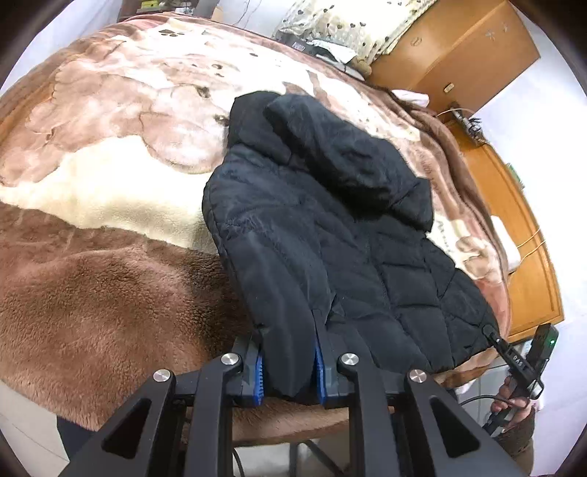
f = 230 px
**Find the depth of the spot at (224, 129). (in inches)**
14.0in

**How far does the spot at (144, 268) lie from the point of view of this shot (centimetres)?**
18.3cm

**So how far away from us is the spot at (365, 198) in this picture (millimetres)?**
348mm

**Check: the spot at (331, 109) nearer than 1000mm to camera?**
yes

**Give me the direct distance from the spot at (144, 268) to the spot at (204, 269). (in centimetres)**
7.1cm

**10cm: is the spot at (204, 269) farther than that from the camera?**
yes

